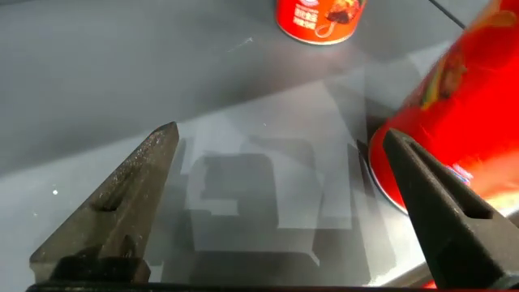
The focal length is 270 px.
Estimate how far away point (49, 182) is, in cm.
14.3
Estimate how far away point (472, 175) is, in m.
0.106
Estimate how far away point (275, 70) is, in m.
0.190
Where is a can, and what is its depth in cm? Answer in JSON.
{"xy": [319, 21], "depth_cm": 19.1}
